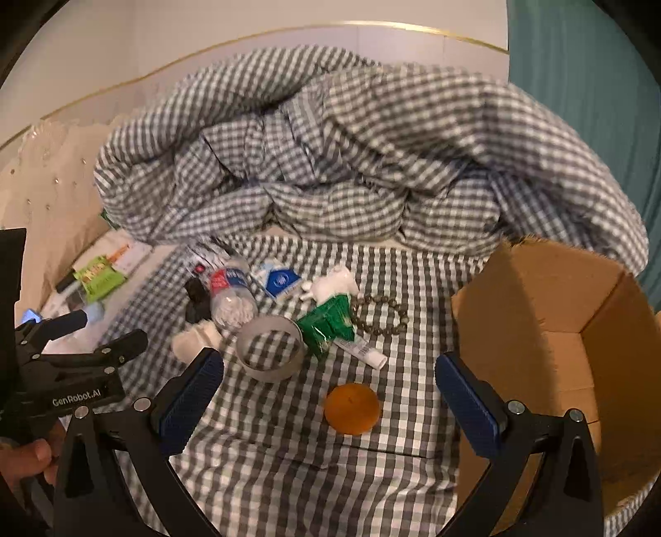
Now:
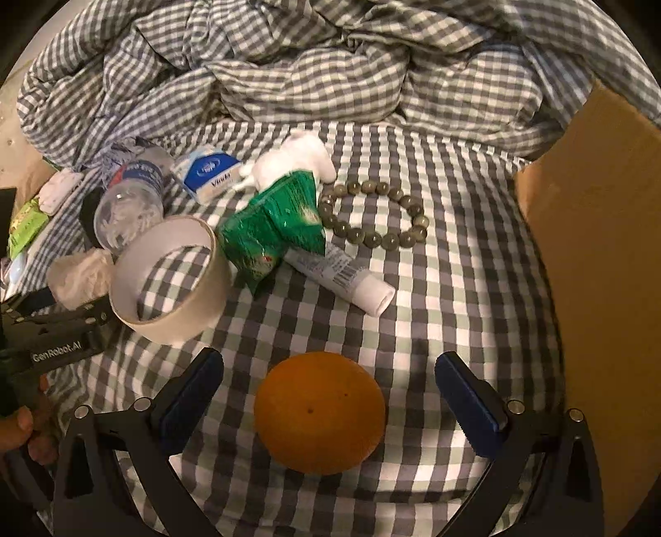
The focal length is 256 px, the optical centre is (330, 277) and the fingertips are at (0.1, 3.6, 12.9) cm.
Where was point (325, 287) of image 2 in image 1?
[354, 355]
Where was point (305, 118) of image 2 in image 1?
[337, 240]
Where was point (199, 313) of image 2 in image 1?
[291, 368]
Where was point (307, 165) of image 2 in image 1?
[344, 288]
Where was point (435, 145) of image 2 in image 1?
[422, 261]
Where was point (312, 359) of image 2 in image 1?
[350, 385]
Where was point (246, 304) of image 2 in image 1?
[314, 363]
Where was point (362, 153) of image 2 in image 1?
[374, 271]
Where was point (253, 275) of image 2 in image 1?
[320, 350]
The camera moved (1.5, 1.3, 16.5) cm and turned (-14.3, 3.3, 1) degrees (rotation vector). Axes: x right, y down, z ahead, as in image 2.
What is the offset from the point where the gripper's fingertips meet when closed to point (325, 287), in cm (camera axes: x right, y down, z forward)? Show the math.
In image 1: (354, 355)
Lens distortion: too large to triangulate
Estimated depth ~ 14.9 cm
Right of the camera = (x - centre x) * depth / focal length = (325 - 330) * 14.9 / 256 = -0.3 cm
Down from the camera = (y - centre y) * depth / focal length = (287 - 277) * 14.9 / 256 = 0.6 cm
From the fingertips = (right, down, depth) - fingertips = (-0.3, 0.6, 14.9) - (0.1, 3.6, 12.9) = (-0.4, -3.0, 2.0) cm
Would closing now pinch that exact spot? no
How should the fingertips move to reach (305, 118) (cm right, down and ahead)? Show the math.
In image 1: (337, 240)
Lens distortion: too large to triangulate
Estimated depth ~ 26.2 cm
Right of the camera ~ -3.0 cm
Down from the camera ~ -19.0 cm
From the fingertips = (right, down, depth) - fingertips = (-3.0, -19.0, 26.2) - (0.1, 3.6, 12.9) = (-3.1, -22.6, 13.3) cm
Would closing now pinch that exact spot? no
